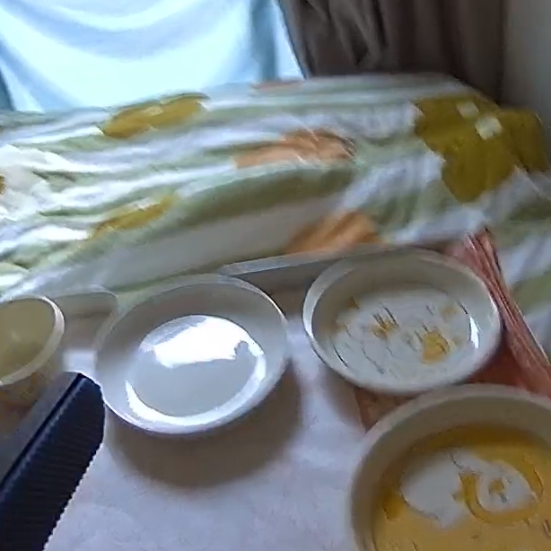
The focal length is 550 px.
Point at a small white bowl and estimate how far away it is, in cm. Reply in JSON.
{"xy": [400, 325], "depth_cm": 51.1}
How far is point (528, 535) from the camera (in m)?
0.32
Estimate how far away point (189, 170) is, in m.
1.11
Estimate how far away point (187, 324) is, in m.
0.52
